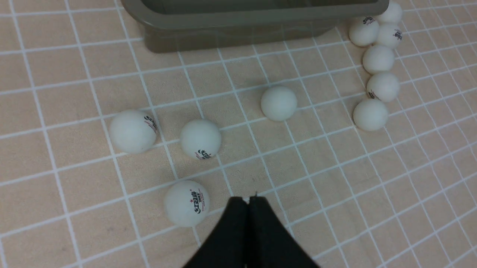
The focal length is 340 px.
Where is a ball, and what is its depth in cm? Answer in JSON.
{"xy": [133, 127], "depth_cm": 28.9}
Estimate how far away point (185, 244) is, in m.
0.31
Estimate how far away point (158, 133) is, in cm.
33.6
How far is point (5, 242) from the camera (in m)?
0.26
